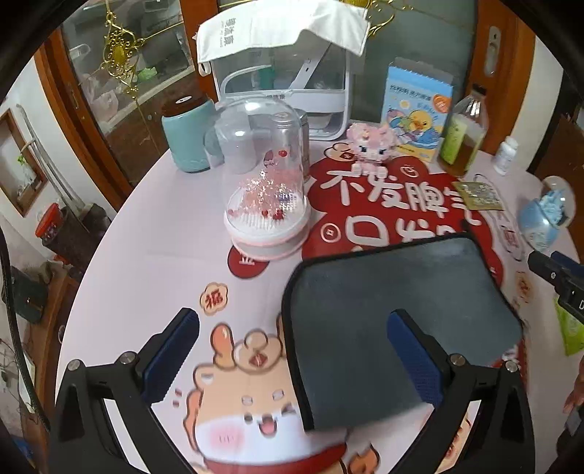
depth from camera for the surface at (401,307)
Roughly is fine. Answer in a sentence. The range from the camera to the surface at (401,307) is 0.22m.
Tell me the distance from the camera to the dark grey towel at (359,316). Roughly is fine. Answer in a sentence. The dark grey towel at (359,316) is at a depth of 0.22m.
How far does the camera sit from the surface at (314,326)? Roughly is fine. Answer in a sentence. The distance from the camera to the surface at (314,326) is 0.22m.
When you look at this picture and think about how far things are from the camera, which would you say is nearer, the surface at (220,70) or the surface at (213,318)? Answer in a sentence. Of the surface at (220,70) and the surface at (213,318), the camera is closer to the surface at (213,318).
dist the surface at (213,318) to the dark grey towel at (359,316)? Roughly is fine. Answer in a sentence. The vector from the surface at (213,318) to the dark grey towel at (359,316) has a length of 0.16m.
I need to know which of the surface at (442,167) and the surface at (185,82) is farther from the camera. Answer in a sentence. From the camera's viewpoint, the farther of the surface at (442,167) and the surface at (185,82) is the surface at (185,82).
